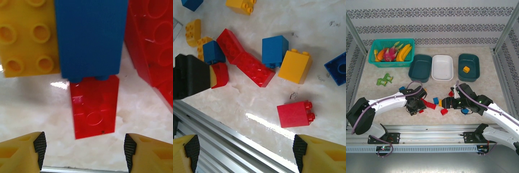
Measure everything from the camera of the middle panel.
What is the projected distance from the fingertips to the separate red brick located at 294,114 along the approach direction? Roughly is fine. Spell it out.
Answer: Eighty-six millimetres
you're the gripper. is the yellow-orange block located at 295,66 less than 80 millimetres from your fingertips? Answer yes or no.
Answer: No
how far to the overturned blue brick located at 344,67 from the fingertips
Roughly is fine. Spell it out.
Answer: One hundred fifty-three millimetres
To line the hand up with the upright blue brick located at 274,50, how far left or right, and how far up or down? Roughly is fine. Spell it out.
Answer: Forty-two millimetres right, then thirty-two millimetres up
